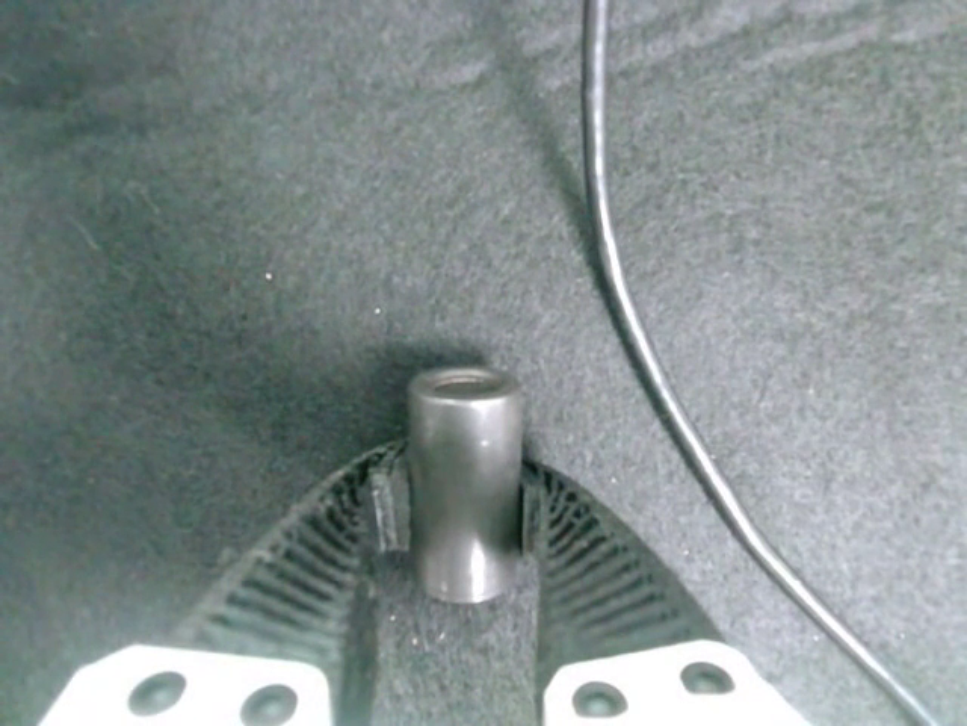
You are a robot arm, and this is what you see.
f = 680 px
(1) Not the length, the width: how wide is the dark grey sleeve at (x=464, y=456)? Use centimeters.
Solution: 1.8 cm.
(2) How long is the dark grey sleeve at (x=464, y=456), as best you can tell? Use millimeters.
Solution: 39 mm.
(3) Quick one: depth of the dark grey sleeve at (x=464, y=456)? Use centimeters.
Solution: 10.8 cm.
